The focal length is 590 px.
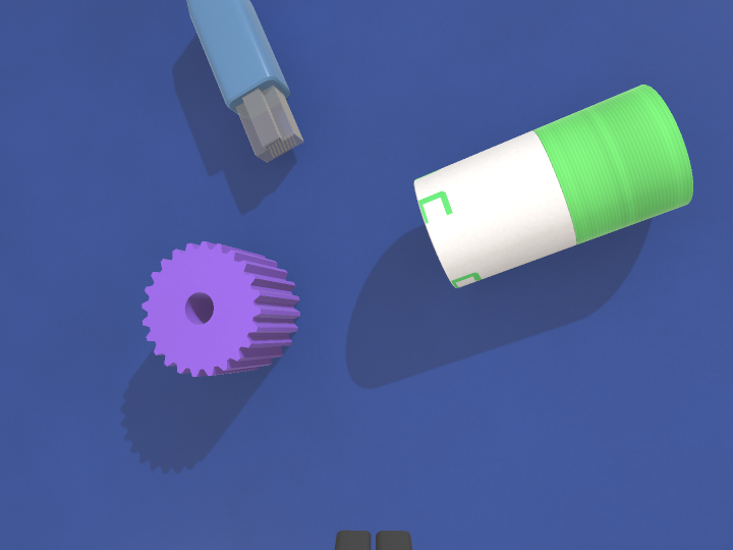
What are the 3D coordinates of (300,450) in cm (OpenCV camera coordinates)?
(-1.7, 4.5, 15.1)

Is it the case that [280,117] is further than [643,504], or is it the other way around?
[280,117]

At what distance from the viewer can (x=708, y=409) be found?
0.413 ft

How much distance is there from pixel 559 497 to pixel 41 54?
19.6 centimetres

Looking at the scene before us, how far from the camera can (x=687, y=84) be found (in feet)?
0.435

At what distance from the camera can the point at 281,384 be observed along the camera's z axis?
6.06 inches

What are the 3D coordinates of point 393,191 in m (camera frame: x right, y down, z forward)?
(0.007, -0.021, 0.150)

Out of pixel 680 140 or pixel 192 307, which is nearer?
pixel 680 140

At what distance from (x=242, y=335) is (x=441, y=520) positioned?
64 mm

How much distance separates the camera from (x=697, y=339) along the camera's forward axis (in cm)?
12.8

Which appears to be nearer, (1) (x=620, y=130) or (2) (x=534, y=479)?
(1) (x=620, y=130)

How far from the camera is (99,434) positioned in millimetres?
168

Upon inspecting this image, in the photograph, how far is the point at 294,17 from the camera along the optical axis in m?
0.163

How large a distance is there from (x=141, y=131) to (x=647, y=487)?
16.1cm

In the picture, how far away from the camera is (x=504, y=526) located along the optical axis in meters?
0.135

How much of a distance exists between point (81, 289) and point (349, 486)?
0.319 feet

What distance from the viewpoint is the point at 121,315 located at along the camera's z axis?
0.558 feet
